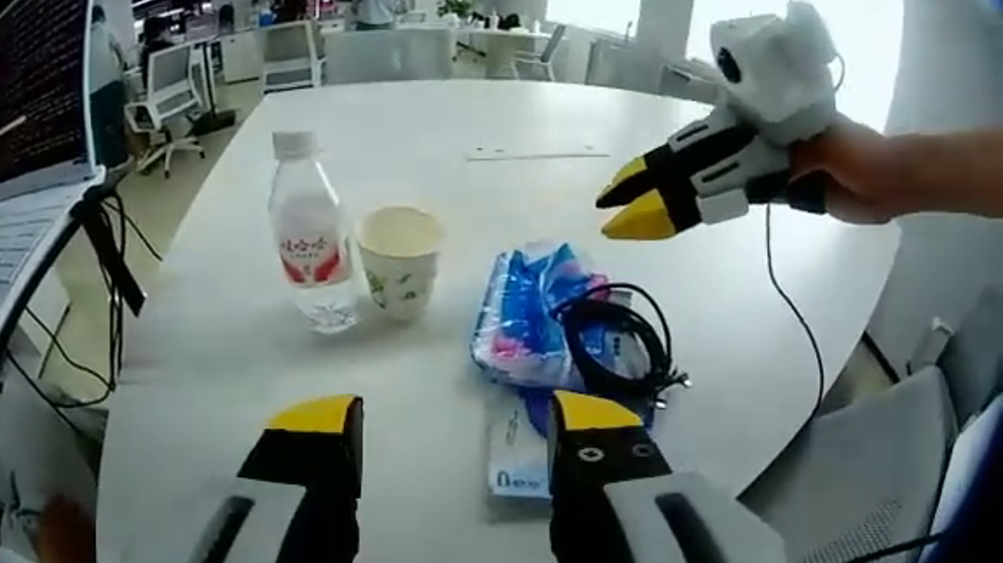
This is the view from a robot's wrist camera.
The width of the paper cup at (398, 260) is 6 cm.
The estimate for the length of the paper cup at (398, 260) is 10 cm.
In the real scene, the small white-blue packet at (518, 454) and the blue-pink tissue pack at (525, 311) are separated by 12 cm, point to point.
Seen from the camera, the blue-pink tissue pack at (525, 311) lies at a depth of 29 cm.
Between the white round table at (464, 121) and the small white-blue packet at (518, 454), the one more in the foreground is the small white-blue packet.
